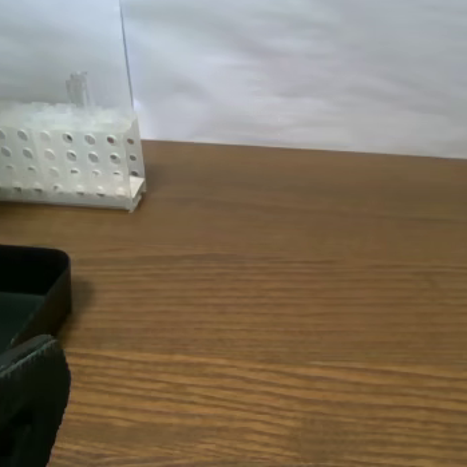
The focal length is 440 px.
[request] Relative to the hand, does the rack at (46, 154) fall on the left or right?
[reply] left
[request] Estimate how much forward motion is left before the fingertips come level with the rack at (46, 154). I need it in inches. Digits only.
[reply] 13.6
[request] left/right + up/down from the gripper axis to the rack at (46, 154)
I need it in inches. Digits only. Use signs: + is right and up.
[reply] (-9.4, -2.6)
